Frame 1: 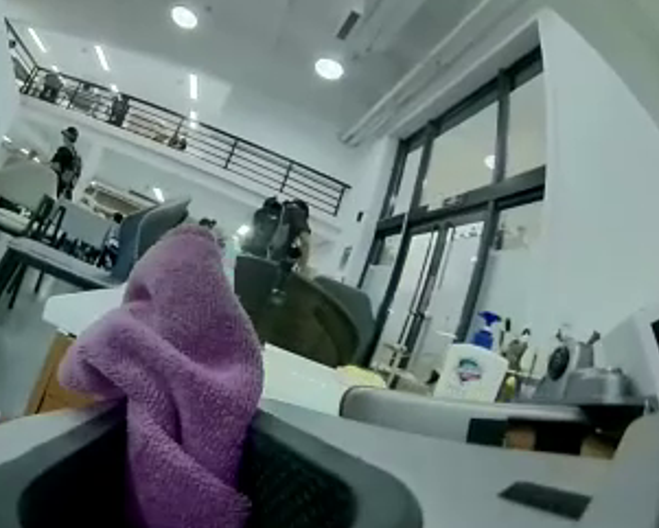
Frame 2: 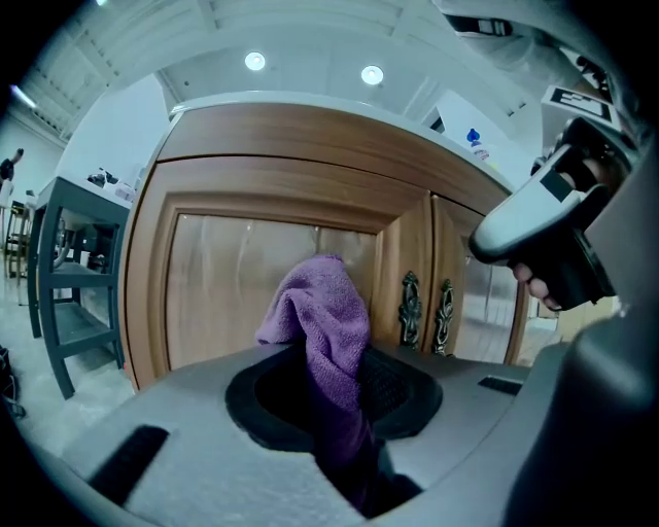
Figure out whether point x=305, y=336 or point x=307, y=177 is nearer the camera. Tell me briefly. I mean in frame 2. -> That would be point x=305, y=336.
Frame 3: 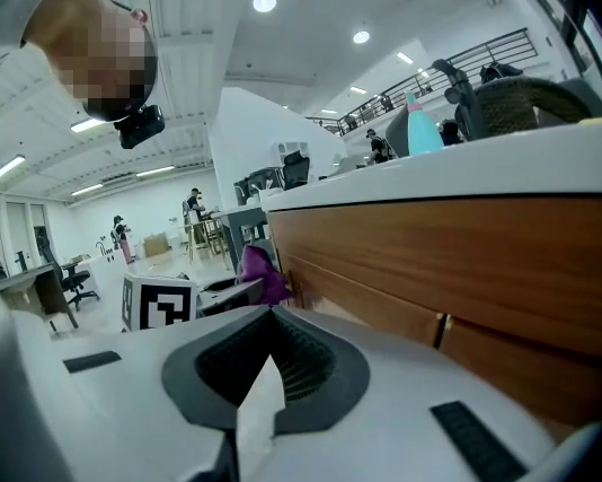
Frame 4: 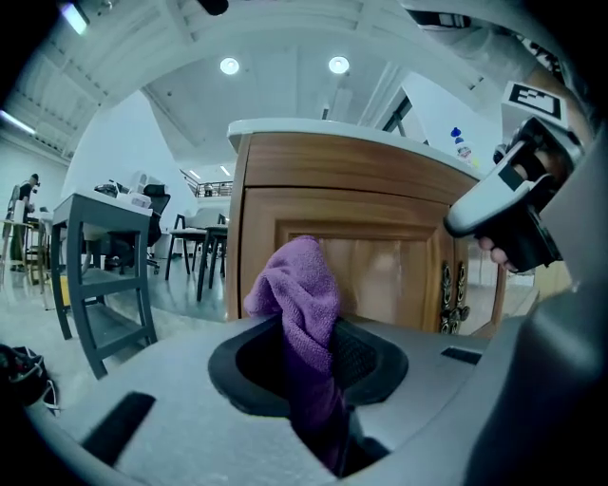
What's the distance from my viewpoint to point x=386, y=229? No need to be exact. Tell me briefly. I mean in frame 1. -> Around 5.9 meters.
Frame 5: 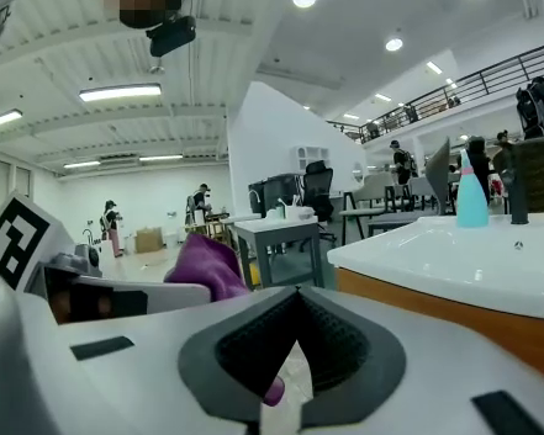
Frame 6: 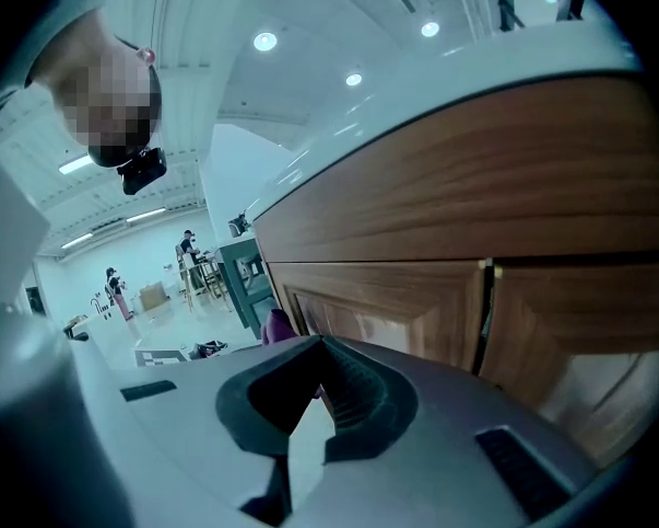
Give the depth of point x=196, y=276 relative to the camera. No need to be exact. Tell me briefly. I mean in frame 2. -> Its depth is about 0.1 meters.
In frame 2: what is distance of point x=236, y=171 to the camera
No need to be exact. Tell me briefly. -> It's roughly 0.1 meters from the lens.
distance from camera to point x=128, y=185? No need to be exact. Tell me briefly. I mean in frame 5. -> The depth is 4.8 meters.
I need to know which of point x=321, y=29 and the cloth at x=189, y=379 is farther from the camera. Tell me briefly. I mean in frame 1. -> Point x=321, y=29, I'd say.
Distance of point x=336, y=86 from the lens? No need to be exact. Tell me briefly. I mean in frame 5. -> About 6.2 meters.
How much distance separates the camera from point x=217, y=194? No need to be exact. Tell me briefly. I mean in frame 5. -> Roughly 5.4 meters from the viewpoint.
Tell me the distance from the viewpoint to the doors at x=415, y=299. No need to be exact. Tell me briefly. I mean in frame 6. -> 0.1 meters, roughly.
